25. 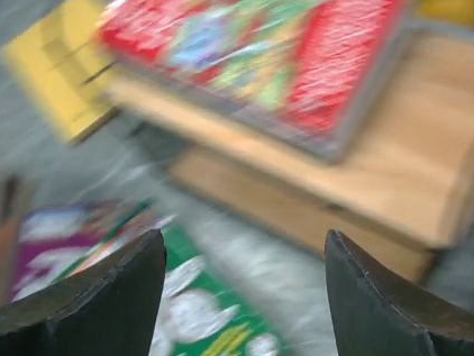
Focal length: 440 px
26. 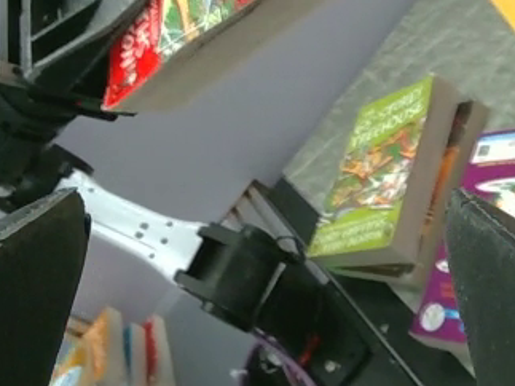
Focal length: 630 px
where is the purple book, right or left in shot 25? left
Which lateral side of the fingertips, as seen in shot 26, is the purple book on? right
